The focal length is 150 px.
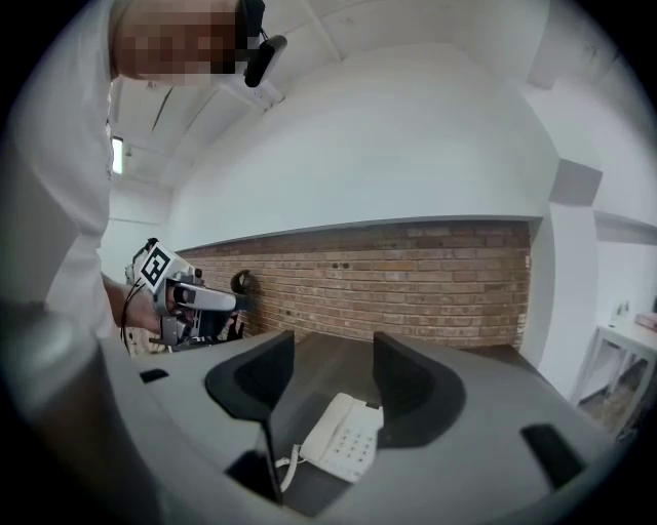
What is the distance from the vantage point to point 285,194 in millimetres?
974

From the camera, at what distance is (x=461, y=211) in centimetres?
55.0

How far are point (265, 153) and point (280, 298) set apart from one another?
1.210 metres

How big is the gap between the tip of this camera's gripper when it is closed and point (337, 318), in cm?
89.2

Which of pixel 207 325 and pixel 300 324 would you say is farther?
pixel 300 324

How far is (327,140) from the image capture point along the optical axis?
852mm

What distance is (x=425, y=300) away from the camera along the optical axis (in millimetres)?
723

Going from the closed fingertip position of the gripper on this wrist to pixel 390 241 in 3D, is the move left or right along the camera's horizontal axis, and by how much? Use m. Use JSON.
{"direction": "right", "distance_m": 0.322}

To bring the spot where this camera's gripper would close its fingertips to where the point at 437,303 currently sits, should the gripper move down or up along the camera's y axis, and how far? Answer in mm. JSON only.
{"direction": "down", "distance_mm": 188}

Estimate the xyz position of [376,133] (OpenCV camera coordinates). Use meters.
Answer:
(0.242, -0.686, 0.720)

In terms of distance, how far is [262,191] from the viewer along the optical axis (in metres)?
1.084

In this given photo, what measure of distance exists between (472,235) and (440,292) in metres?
0.339

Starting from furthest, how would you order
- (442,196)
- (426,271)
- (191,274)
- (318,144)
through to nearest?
(318,144) → (426,271) → (442,196) → (191,274)

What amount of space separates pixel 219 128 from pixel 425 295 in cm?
302.5

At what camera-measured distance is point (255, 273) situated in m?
1.283

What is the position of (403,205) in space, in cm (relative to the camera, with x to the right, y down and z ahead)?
(32.8, -23.4, 66.3)

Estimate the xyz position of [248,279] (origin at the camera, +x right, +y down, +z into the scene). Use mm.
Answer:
(-700, 194, 1200)

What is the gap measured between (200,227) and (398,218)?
2.200 m

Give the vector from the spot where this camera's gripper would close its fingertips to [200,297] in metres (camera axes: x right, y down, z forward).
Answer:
(-0.178, 0.005, 0.069)

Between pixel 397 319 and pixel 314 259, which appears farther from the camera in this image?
pixel 314 259

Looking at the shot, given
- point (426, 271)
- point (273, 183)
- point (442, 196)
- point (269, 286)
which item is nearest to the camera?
point (442, 196)

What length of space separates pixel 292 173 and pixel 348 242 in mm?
604

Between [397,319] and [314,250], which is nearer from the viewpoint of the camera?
[397,319]

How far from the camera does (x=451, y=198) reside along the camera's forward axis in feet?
1.870

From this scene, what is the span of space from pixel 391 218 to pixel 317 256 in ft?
1.710

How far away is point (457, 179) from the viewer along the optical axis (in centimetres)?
55.3

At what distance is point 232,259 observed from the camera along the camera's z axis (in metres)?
1.460
